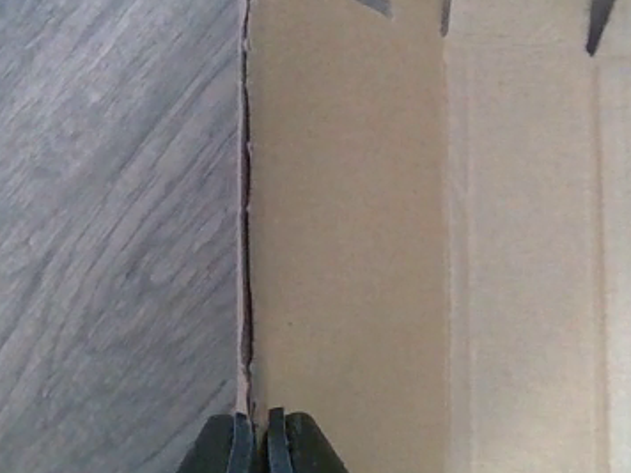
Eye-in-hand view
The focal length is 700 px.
Input: What's the camera's distance to the point at (171, 264)? (Unit: inches)
Output: 11.6
Input: What's the camera's distance to the point at (585, 16)? (Unit: inches)
Output: 9.1
Input: What's the camera's distance to the point at (15, 447)? (Unit: inches)
Output: 12.6
Input: What's the camera's distance to the point at (568, 252)? (Unit: inches)
Output: 8.7
